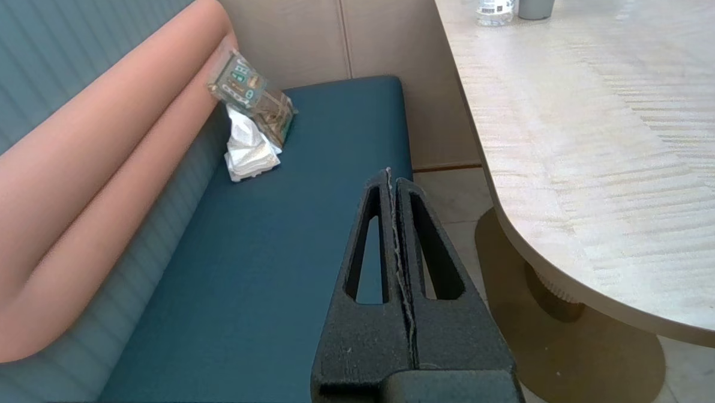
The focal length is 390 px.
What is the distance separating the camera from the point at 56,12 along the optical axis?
0.606m

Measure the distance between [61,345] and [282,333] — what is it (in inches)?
13.10

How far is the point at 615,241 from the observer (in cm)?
32.4

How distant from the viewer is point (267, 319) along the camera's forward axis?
2.229 feet

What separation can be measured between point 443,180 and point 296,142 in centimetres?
76.4

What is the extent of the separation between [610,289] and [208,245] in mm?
767

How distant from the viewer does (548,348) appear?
3.334 feet

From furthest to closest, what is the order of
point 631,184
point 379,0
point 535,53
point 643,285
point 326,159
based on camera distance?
point 379,0 > point 326,159 > point 535,53 > point 631,184 > point 643,285

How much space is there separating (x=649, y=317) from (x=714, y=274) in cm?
6.8

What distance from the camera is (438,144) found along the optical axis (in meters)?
1.659

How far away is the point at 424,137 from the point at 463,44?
93.9 centimetres

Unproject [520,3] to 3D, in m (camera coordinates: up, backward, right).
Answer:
(0.389, -0.749, 0.322)

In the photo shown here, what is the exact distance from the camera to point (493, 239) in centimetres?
131.6

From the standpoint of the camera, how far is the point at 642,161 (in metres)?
0.396

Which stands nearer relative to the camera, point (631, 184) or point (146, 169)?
point (631, 184)

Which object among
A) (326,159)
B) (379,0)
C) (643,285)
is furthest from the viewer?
(379,0)

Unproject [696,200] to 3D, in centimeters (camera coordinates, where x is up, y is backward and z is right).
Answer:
(0.1, -34.8, 31.0)

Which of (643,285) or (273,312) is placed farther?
(273,312)

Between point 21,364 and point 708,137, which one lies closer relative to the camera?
point 708,137

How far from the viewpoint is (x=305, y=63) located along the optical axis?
1.449 meters

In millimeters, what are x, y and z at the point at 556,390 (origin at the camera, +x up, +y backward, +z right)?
(-465, -938, 490)

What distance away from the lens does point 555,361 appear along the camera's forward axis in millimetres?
989

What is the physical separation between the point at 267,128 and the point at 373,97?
15.23 inches
